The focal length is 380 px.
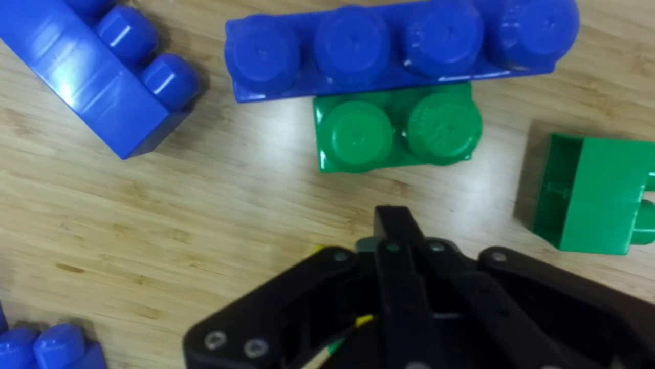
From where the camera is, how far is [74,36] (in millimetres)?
186

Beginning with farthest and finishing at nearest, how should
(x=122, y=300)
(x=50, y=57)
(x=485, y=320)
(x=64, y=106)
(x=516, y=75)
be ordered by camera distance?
(x=122, y=300) → (x=64, y=106) → (x=50, y=57) → (x=516, y=75) → (x=485, y=320)

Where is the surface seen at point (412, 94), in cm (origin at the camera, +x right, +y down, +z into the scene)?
(3.2, -3.4, 14.0)

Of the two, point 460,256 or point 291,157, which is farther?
point 291,157

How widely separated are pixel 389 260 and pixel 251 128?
13.9 centimetres

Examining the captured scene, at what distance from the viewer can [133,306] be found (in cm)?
25.6

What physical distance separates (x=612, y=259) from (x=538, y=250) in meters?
0.048

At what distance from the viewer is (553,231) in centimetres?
21.8

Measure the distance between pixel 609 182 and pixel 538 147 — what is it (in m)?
0.041

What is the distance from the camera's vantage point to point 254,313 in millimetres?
93

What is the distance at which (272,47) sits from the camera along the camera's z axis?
0.125 metres

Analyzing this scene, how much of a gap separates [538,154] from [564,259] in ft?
0.239

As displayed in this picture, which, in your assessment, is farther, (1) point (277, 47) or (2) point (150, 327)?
(2) point (150, 327)

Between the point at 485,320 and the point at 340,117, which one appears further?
the point at 340,117

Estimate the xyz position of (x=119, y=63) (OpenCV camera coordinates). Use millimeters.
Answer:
(-105, -62, 189)

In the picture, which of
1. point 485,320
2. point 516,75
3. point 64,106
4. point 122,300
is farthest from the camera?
point 122,300

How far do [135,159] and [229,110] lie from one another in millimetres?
67

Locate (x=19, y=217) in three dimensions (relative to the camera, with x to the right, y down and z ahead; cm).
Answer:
(-20.0, 2.0, 24.3)

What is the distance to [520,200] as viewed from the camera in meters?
0.234

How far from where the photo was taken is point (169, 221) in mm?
242

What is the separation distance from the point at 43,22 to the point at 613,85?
12.10 inches

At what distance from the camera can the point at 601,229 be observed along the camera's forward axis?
20.3 centimetres

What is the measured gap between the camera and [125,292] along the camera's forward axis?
254 millimetres
